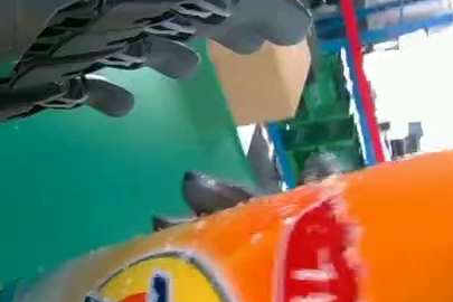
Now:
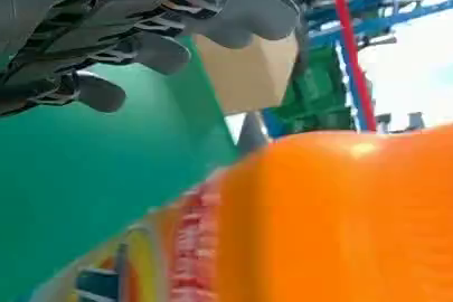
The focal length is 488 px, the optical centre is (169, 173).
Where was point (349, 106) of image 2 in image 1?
[352, 114]
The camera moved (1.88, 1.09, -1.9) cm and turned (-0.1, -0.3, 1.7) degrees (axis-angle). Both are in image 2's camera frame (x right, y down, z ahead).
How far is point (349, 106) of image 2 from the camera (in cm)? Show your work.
Same point in image 1: (352, 114)
Lens distortion: small
Corrected for the turn = (352, 114) rotated by (0.1, 0.3, -1.7) degrees = (353, 108)
Shift in x = 353 − 349 = 4 px, too small to triangulate
Depth by eye ≈ 282.7 cm
